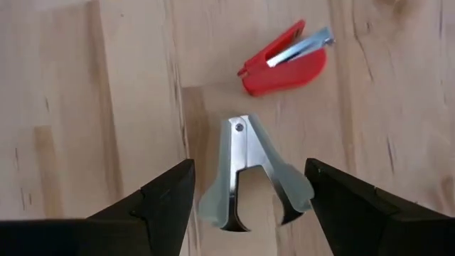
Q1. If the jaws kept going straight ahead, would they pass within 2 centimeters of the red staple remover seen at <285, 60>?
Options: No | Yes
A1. No

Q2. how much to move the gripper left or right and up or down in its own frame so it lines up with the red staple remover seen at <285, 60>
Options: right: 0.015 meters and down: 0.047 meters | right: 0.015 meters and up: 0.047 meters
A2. right: 0.015 meters and up: 0.047 meters

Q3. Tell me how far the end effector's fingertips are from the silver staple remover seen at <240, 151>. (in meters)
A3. 0.014 meters

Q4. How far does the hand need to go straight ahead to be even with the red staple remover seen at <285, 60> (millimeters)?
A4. 15 millimeters

